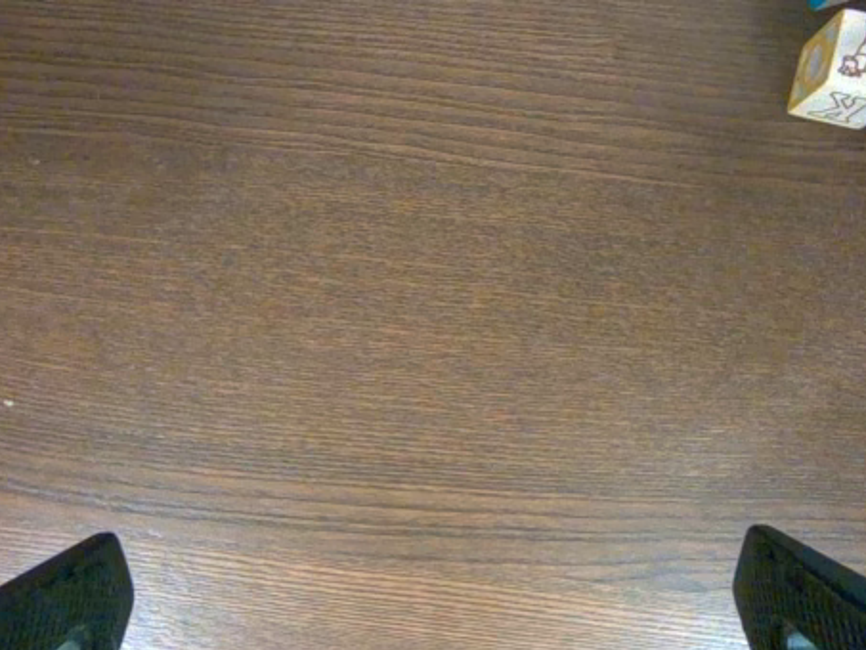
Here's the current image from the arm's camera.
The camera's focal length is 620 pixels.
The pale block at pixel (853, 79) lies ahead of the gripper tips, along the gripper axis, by 0.182m.
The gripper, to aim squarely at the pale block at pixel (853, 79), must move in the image up.
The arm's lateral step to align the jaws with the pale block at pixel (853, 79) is 0.157m right.
